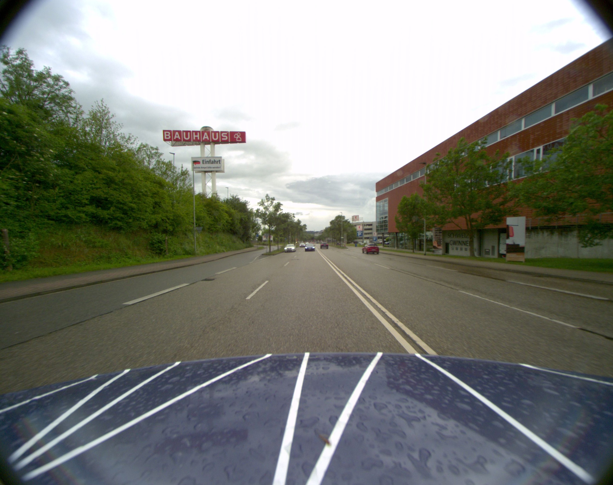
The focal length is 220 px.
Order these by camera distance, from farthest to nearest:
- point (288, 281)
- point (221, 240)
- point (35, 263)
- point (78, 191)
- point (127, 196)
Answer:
1. point (221, 240)
2. point (127, 196)
3. point (78, 191)
4. point (35, 263)
5. point (288, 281)

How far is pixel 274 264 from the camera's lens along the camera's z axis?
56.4 feet

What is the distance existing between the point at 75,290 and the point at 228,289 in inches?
211

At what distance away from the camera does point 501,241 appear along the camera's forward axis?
87.5ft

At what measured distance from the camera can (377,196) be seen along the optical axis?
59.0 m

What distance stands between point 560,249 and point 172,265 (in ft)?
101

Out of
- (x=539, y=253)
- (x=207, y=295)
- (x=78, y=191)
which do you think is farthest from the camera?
(x=539, y=253)

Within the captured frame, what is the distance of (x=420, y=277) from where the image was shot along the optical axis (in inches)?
405

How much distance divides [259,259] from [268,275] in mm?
12391

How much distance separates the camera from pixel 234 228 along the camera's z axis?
145 ft

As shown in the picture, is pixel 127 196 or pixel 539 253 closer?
pixel 127 196

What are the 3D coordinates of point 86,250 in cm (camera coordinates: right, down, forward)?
(-1310, 36, 1273)

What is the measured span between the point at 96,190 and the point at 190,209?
1090 cm

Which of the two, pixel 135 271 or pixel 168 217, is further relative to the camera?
pixel 168 217

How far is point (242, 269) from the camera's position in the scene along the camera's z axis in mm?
14795

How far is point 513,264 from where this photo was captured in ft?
46.2

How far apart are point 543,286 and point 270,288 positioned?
33.7ft

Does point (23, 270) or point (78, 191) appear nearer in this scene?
point (23, 270)

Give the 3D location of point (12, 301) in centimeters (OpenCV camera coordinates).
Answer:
(-844, 162, 615)

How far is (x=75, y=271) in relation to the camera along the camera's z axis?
35.9ft

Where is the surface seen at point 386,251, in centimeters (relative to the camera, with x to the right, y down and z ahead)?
(1235, 107, 3375)

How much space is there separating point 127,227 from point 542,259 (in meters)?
31.3

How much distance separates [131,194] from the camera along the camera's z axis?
16.7 metres
